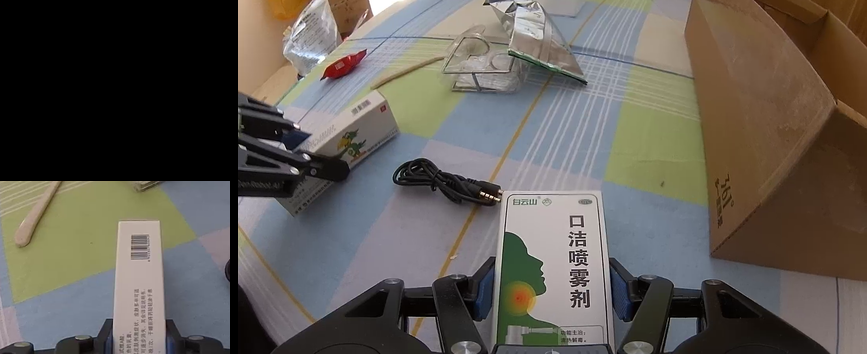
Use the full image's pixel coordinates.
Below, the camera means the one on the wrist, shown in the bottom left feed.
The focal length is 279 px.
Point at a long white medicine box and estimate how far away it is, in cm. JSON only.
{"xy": [139, 289], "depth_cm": 13.9}
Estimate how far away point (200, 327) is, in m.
0.171
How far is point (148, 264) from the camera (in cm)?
14.7
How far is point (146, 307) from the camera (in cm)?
13.4
